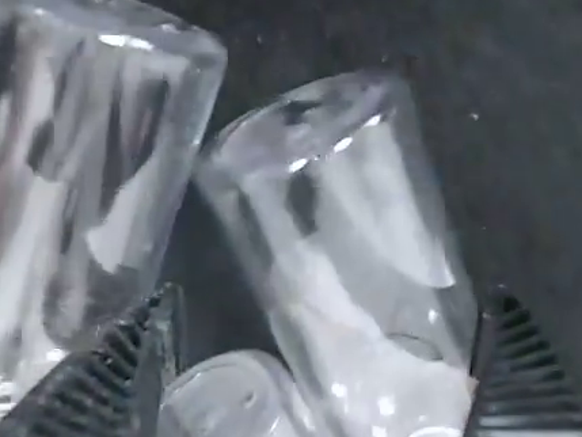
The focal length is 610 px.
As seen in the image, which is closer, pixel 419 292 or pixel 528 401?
pixel 528 401

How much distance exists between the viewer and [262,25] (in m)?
0.120

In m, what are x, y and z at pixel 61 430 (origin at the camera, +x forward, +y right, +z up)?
(0.088, -0.034, -0.031)

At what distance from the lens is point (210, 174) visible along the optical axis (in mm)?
129

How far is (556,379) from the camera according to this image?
0.324ft

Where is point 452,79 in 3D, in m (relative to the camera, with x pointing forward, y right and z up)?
(0.128, 0.032, 0.028)

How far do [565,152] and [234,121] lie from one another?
7.1 cm

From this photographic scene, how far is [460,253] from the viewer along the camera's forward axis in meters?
0.145

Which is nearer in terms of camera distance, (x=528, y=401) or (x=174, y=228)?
(x=528, y=401)

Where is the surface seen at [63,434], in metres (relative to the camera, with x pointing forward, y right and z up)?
(0.088, -0.033, -0.032)

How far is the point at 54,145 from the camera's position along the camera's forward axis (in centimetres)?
11.7

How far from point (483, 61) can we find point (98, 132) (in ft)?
0.255

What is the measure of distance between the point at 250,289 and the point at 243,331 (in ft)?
0.039

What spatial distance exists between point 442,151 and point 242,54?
47 millimetres

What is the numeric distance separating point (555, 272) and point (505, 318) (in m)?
0.043

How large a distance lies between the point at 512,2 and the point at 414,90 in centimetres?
2.4

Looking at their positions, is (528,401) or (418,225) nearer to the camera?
(528,401)

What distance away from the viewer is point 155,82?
0.116m

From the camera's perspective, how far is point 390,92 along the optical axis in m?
0.128

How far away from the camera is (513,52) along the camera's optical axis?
12.7 cm

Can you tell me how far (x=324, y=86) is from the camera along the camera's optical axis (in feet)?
0.413
